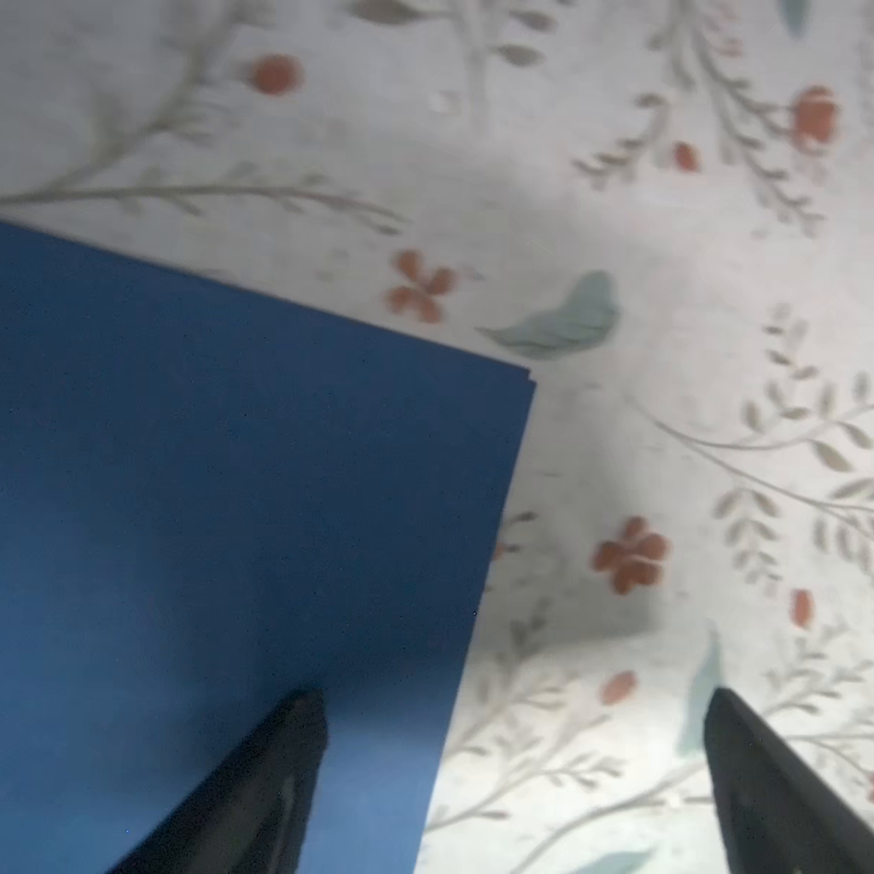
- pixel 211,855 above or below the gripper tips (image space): below
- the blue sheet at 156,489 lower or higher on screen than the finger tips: higher
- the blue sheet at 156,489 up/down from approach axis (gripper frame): up: 4.2 centimeters
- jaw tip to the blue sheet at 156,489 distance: 7.5 centimeters
